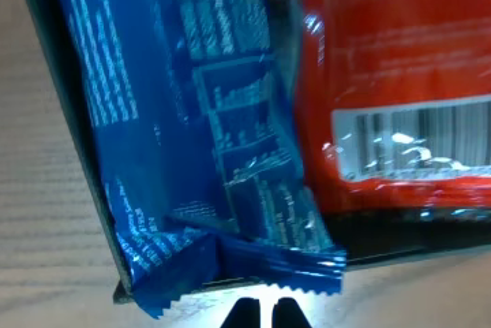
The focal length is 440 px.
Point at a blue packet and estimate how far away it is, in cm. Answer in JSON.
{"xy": [164, 163], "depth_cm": 9.2}
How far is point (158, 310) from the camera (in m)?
0.104
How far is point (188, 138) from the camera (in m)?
0.091
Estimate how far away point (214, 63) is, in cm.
8.7
